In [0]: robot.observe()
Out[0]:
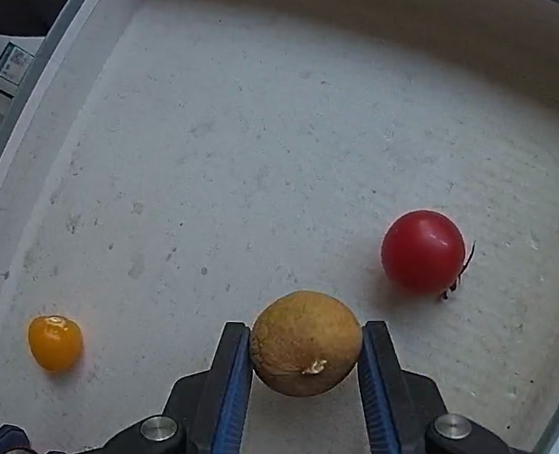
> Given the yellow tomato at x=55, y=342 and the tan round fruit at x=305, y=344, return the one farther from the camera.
the yellow tomato
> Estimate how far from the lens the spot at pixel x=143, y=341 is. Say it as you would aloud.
one hundred sixty-one millimetres
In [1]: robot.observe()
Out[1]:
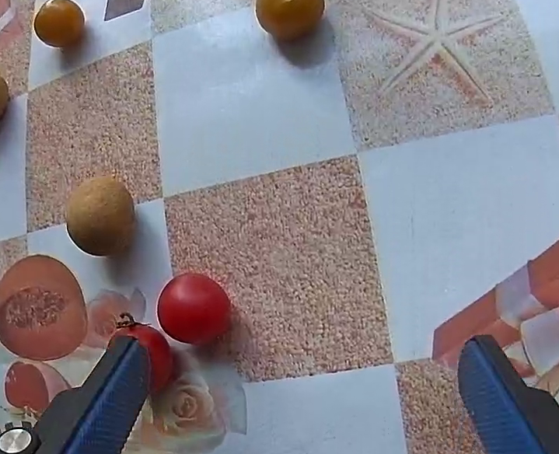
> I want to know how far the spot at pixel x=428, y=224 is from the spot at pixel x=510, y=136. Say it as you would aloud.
thirty-eight millimetres
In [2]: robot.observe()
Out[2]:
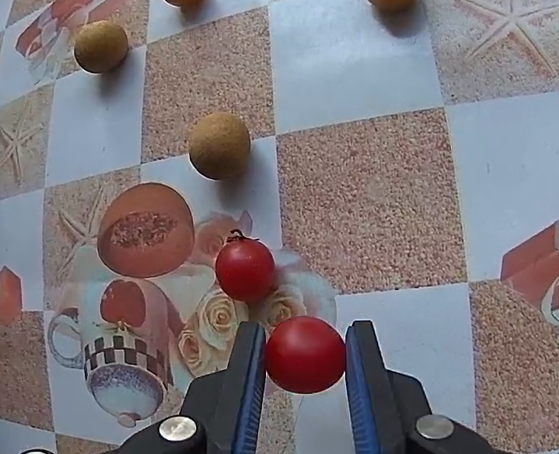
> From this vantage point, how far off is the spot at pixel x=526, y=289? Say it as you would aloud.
one hundred forty-four millimetres
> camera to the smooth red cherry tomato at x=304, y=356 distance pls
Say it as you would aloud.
one hundred nineteen millimetres
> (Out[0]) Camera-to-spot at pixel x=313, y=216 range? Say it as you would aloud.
one hundred forty-eight millimetres
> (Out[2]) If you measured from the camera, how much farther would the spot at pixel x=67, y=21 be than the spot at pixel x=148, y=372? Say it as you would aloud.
fifty-five millimetres
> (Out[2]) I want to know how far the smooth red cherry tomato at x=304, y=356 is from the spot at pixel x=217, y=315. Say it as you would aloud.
seventy-two millimetres
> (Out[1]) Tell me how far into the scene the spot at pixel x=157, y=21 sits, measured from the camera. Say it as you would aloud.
one hundred seventy millimetres
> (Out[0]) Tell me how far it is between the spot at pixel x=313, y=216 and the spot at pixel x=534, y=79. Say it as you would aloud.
eighty-five millimetres
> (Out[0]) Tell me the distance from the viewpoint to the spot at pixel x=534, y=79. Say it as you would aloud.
one hundred thirty-two millimetres
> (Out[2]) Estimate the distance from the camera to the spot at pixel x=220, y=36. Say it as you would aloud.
two hundred three millimetres
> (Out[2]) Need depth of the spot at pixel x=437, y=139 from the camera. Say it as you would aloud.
one hundred sixty-two millimetres
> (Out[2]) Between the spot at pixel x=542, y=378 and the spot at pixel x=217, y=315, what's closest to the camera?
the spot at pixel x=542, y=378
